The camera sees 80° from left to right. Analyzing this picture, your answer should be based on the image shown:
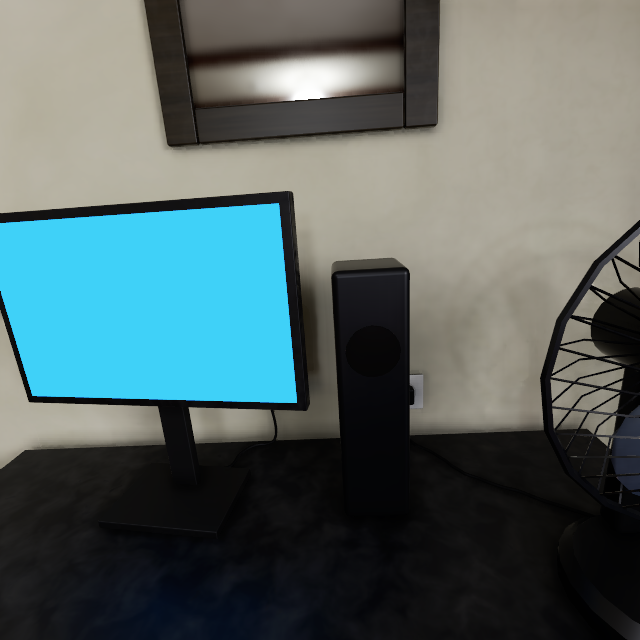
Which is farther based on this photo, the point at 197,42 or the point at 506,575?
the point at 197,42

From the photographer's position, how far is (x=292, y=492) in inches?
28.02

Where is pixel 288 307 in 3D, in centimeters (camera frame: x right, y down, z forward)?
(-4.6, -1.8, 55.4)

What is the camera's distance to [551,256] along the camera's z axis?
0.76 m

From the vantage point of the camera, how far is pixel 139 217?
55.3cm

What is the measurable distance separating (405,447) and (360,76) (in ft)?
2.10

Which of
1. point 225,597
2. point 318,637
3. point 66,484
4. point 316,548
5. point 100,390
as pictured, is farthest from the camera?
point 66,484

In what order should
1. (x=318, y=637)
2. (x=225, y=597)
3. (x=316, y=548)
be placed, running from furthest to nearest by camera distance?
(x=316, y=548) → (x=225, y=597) → (x=318, y=637)

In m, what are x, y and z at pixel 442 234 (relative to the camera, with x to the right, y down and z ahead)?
(0.243, -0.170, 0.757)

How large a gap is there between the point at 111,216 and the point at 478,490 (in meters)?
0.76

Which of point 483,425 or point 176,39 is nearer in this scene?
point 176,39

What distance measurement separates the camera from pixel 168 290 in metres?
0.58

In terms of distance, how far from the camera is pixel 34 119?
0.72 m

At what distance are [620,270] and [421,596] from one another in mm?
711

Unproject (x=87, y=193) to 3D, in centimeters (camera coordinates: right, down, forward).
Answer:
(-46.2, -25.1, 75.7)

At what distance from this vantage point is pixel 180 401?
0.64 m

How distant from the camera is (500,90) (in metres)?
0.68

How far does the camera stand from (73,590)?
549mm

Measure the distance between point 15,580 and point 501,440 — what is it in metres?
0.89

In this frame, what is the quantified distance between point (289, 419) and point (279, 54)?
0.73 meters

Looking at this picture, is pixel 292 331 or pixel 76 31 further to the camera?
pixel 76 31

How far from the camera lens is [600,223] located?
0.74m

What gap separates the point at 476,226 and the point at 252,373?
0.52 m
